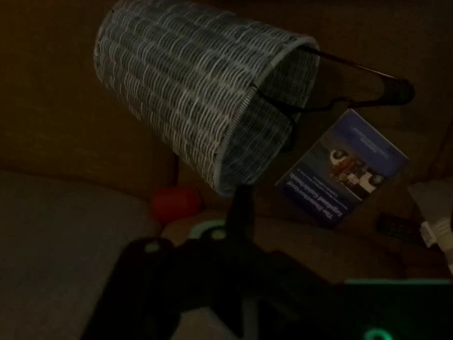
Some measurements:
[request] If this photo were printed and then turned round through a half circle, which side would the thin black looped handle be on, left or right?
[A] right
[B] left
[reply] [B]
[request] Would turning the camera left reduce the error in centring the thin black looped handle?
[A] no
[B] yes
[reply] [A]
